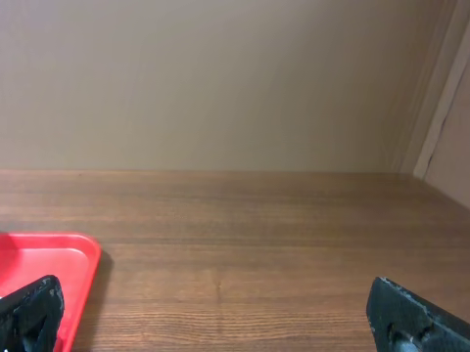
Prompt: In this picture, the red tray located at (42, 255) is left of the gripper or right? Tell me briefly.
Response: To center on the red tray located at (42, 255), the arm must translate left.

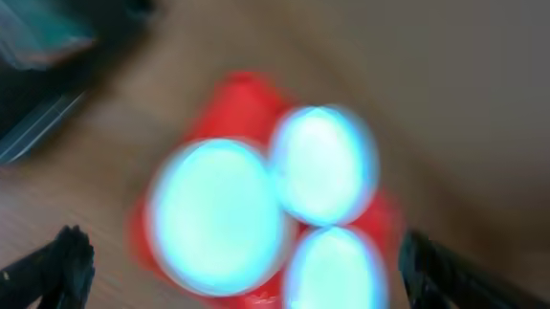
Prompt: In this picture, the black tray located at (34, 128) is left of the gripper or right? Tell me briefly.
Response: To center on the black tray located at (34, 128), the arm must translate left.

